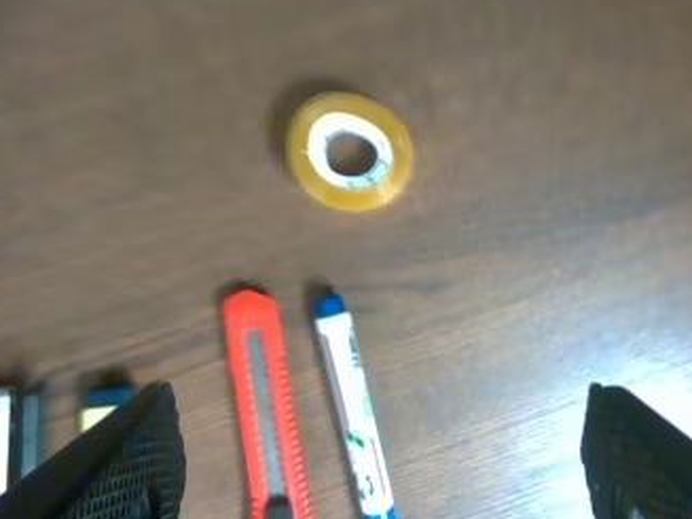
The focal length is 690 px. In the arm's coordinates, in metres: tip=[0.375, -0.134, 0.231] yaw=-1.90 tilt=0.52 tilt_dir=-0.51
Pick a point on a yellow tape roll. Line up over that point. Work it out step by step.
Yellow tape roll: pixel (335, 115)
Where the gripper would land: (338, 275)
Error right in the picture ~ -0.003 m
Error up in the picture ~ 0.075 m
Picture right, in the arm's axes = (cos(yaw), sin(yaw)) = (cos(-1.90), sin(-1.90)) = (-0.323, -0.946)
Picture up, in the arm's axes = (-sin(yaw), cos(yaw)) = (0.946, -0.323)
Move = error right * picture right + error up * picture up = -0.003 * (-0.323, -0.946) + 0.075 * (0.946, -0.323) = (0.072, -0.021) m
New position = tip + move = (0.375, -0.134) + (0.072, -0.021) = (0.447, -0.155) m
Length of the move = sqrt(0.072**2 + (-0.021)**2) = 0.075 m
Lined up already (within 0.02 m)? 0.075 >= 0.02, so no
